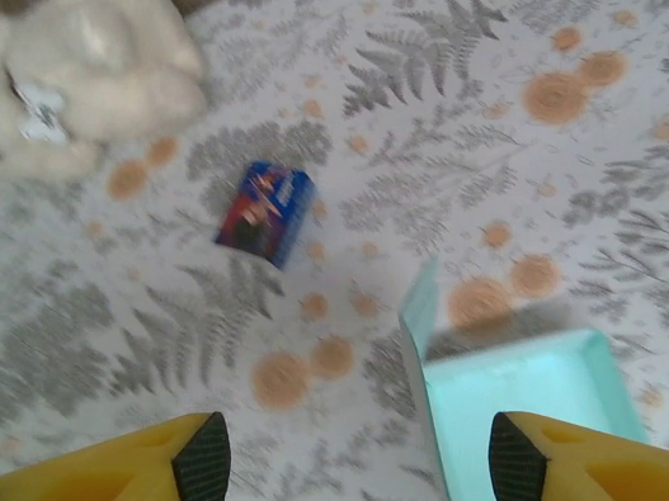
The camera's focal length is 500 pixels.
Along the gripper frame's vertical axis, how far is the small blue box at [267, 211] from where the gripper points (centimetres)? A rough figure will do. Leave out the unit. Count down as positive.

6

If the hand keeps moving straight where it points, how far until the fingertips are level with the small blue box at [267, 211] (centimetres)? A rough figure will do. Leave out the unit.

27

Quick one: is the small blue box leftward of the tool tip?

yes

